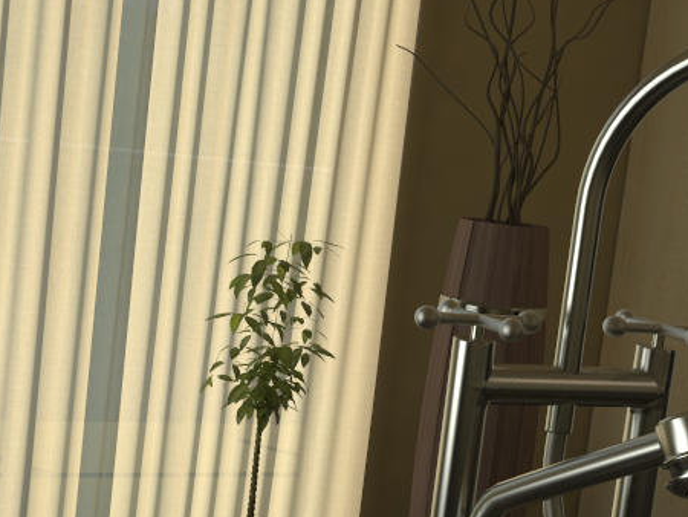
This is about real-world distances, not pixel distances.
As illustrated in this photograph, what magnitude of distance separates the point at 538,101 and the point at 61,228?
107 cm

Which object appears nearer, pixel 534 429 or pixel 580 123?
pixel 534 429

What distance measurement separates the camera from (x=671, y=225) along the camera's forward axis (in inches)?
139

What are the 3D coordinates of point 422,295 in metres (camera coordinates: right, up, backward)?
(0.20, -0.10, -3.48)

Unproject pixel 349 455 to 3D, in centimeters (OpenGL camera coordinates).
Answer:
(1, -50, -341)

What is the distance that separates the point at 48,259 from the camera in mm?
2990

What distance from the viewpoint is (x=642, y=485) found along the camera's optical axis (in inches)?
41.3

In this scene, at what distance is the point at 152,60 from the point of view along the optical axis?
304 centimetres

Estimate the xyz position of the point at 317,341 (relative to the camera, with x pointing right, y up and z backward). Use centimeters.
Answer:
(-7, -20, -332)

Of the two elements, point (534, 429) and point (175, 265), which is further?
point (175, 265)

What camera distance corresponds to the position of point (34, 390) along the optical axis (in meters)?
3.02

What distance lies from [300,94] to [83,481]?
3.41 feet

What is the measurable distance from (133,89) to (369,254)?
718mm

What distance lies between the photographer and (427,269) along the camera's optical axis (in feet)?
11.4

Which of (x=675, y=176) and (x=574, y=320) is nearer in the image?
(x=574, y=320)

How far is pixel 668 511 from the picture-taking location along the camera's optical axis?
11.3ft

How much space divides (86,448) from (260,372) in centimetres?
73

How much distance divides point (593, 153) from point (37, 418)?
7.37 ft

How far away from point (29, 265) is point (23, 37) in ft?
1.63

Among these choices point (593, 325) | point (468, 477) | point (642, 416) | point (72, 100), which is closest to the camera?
point (468, 477)

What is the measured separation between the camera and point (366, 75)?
3.27 m

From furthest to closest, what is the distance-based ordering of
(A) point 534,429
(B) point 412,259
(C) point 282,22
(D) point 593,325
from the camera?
(D) point 593,325 → (B) point 412,259 → (C) point 282,22 → (A) point 534,429

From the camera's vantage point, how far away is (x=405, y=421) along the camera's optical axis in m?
3.51
